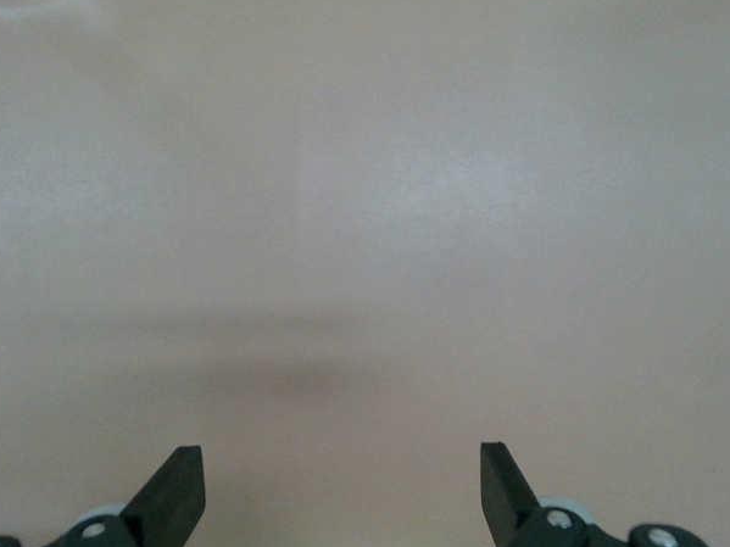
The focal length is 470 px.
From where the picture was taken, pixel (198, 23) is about 25.8 inches away.
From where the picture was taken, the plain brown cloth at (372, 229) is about 26.3 inches away.
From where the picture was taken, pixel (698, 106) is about 25.0 inches away.
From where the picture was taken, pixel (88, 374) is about 27.6 inches away.
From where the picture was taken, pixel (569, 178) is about 25.6 inches away.
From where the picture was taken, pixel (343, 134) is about 25.9 inches away.
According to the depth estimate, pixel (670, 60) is 24.9 inches from the camera.
